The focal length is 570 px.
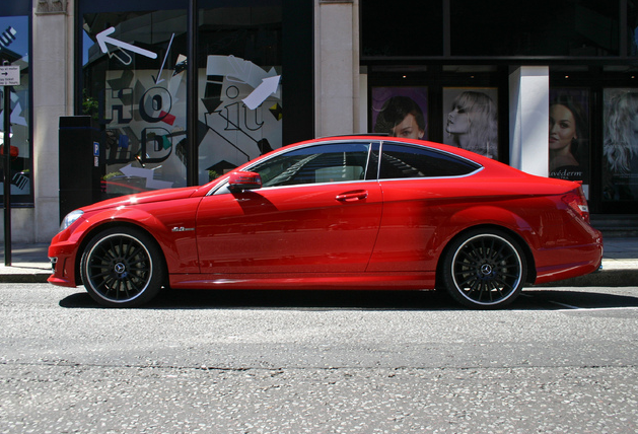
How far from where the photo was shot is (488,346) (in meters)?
3.80

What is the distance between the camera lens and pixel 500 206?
5008mm

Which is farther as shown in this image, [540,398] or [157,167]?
[157,167]

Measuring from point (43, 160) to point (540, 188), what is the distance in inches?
366

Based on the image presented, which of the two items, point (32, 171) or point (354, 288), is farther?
point (32, 171)

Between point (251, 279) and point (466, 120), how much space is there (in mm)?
7819

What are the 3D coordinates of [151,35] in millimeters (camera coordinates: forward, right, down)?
(11193, -3281, -3549)

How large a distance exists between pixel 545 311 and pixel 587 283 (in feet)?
6.40

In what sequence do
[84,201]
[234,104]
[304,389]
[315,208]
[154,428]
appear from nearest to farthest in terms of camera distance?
[154,428], [304,389], [315,208], [84,201], [234,104]

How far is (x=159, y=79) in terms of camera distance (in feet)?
36.8

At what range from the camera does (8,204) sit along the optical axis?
7575 mm

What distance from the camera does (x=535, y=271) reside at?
16.6ft

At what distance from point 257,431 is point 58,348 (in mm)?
1953

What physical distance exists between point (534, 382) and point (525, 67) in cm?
900

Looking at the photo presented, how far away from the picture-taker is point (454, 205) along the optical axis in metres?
5.02

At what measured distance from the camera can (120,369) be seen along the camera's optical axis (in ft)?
10.9

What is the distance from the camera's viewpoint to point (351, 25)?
10.7m

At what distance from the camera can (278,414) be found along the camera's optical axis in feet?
8.68

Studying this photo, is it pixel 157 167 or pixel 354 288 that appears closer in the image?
pixel 354 288

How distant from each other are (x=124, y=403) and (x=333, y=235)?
2563 mm

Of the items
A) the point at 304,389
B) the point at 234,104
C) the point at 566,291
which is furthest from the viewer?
the point at 234,104

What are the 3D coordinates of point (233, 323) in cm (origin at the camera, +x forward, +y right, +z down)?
(447, -67, 84)

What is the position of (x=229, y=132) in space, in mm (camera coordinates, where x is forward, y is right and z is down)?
(11155, -1744, -1654)
